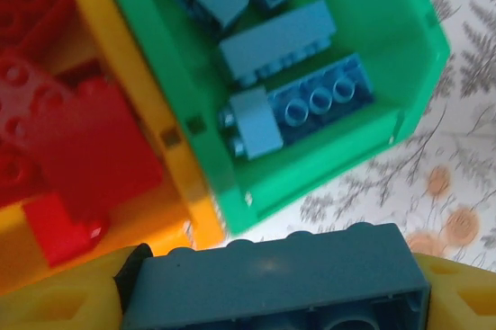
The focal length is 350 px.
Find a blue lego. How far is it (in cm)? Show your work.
Pixel: (347, 292)
Endpoints: (134, 289), (429, 289)
Apparent span = 429 - 134 = 295 px
True span ≈ 5.8 cm
Depth = focal length * true span / apparent span = 350 * 5.8 / 295 = 6.9 cm
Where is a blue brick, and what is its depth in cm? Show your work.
Pixel: (265, 49)
Endpoints: (270, 20), (290, 66)
Apparent span = sqrt((290 - 270)^2 + (66 - 20)^2) = 50 px
True span ≈ 2.7 cm
Depth = focal length * true span / apparent span = 350 * 2.7 / 50 = 18.9 cm
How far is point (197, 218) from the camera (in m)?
0.148
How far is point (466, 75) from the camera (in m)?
0.253
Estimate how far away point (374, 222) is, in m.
0.231
